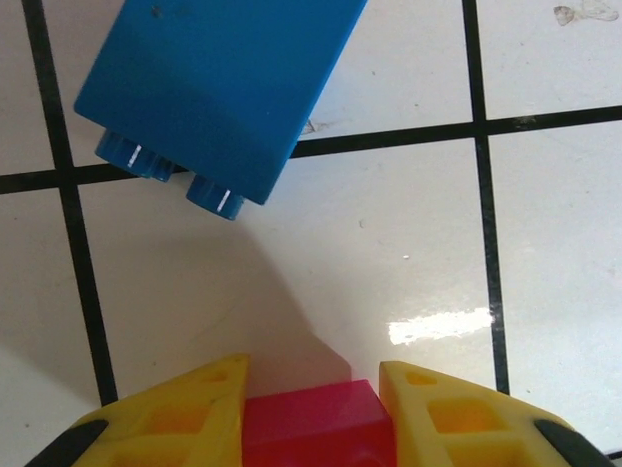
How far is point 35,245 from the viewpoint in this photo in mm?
86

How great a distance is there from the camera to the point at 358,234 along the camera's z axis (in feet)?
0.32

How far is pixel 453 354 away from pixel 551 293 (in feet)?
0.11

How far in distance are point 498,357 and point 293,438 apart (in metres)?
0.06

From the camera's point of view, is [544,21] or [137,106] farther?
[544,21]

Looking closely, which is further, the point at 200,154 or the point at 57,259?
the point at 57,259

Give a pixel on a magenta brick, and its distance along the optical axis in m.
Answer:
(314,427), 0.079 m

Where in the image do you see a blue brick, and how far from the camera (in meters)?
(224, 87), 0.066 meters

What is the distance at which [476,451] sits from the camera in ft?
0.19

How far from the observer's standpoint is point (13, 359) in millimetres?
87

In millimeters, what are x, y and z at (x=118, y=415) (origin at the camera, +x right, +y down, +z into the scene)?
(-32, 30, 65)

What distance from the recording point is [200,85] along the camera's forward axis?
65 mm

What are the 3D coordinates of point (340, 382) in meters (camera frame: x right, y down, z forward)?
(0.008, 0.038, 0.101)

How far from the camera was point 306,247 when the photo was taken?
0.10 metres

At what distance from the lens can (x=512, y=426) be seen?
2.46 inches

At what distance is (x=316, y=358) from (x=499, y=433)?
0.05 m

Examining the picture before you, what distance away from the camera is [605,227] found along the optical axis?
0.11 m

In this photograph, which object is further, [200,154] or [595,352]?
[595,352]

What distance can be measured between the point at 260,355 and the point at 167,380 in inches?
0.89
